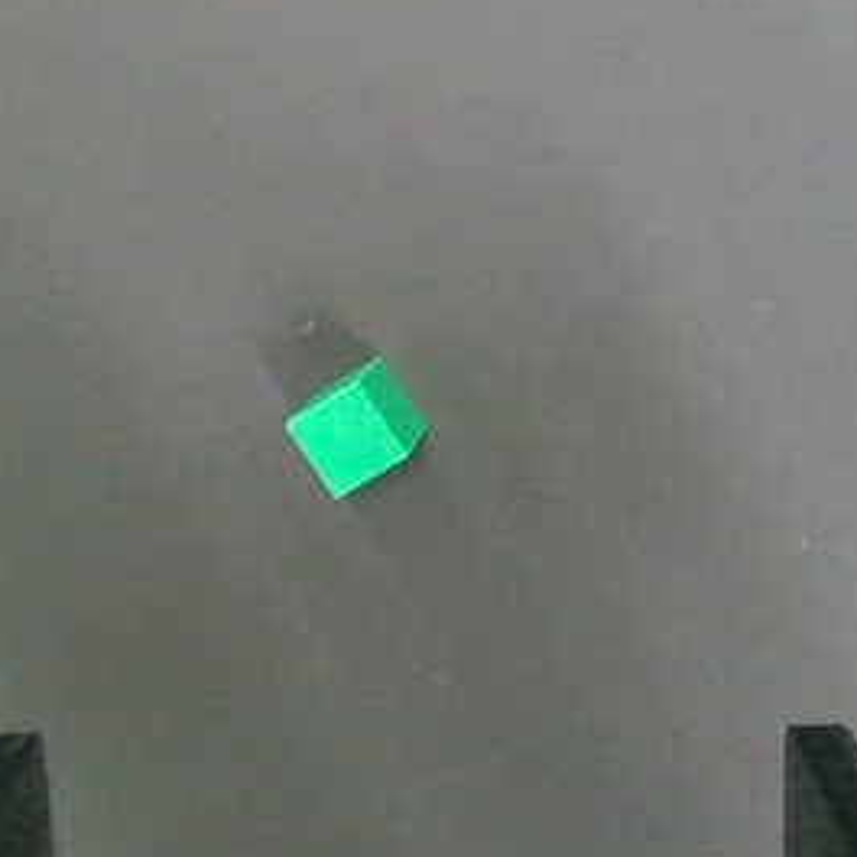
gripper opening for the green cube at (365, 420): 5 centimeters
